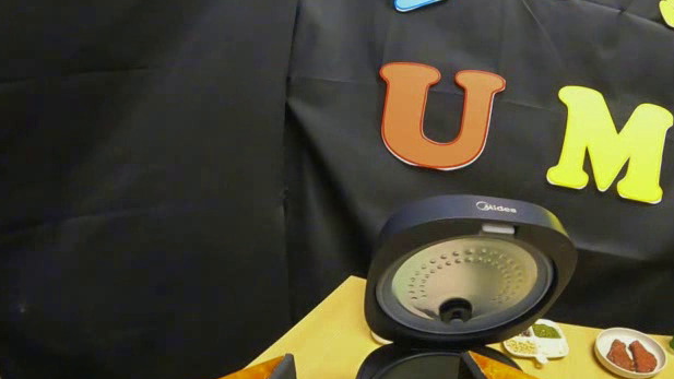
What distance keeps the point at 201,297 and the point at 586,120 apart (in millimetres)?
1123

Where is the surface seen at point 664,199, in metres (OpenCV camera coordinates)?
(0.835, 0.009, 0.604)

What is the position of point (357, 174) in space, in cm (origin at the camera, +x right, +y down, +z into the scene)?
(5.4, -4.6, 91.8)

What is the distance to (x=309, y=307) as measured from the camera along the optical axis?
1.058 meters

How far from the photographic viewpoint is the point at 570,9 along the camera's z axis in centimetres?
62.9

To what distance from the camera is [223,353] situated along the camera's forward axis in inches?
36.52

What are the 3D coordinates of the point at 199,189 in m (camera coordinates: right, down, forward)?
(-0.339, -0.005, 0.810)

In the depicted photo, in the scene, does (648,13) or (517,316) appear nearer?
(517,316)

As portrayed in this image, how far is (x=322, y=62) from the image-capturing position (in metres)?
0.891

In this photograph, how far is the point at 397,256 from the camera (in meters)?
0.309

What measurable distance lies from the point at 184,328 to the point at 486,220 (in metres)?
0.880

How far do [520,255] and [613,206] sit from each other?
63.9cm

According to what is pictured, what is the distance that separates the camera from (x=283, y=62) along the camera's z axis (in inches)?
34.83

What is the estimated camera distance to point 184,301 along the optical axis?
81.9 centimetres

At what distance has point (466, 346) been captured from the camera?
1.301 ft

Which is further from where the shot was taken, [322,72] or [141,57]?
[322,72]

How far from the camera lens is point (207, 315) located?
0.876 meters

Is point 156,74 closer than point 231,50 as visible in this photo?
Yes

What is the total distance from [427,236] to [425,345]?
8.45 inches

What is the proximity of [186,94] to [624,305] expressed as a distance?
4.204 feet

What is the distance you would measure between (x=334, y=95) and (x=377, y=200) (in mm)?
337
